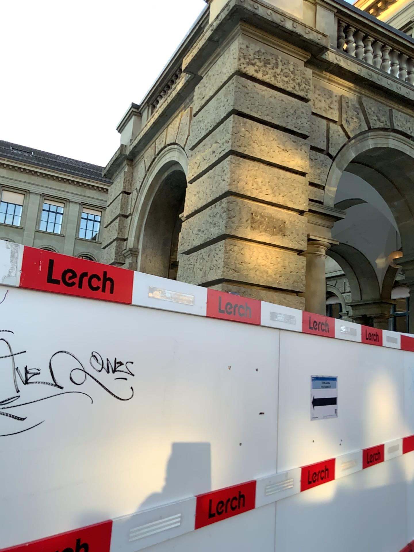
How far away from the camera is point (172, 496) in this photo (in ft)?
6.90

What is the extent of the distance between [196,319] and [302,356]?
3.73 ft

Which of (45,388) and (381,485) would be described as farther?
(381,485)

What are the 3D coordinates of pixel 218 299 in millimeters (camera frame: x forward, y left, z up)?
(2436, -62, -158)

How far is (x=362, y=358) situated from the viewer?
3891mm

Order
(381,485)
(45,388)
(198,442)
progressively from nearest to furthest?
(45,388), (198,442), (381,485)

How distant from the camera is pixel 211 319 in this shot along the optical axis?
2.40 m

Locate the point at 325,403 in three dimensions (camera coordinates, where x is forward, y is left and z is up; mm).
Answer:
(3342, -873, -973)

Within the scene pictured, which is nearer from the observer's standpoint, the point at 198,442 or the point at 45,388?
the point at 45,388

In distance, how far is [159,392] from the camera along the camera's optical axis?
82.0 inches

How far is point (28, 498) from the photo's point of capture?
5.16ft

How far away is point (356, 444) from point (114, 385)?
260cm

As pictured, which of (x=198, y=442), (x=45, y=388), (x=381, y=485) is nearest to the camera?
(x=45, y=388)

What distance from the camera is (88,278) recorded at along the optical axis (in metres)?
1.83

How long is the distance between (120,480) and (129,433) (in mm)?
187

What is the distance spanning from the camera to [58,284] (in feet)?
5.62

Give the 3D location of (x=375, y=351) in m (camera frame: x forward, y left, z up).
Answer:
(4.11, -1.52, -0.73)

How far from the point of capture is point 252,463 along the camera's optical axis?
2.61 metres

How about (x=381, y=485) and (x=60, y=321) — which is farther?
(x=381, y=485)

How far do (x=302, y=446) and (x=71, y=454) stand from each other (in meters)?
1.82

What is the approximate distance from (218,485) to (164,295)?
41.4 inches

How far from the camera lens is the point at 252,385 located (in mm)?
2639

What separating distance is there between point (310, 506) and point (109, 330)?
2093mm
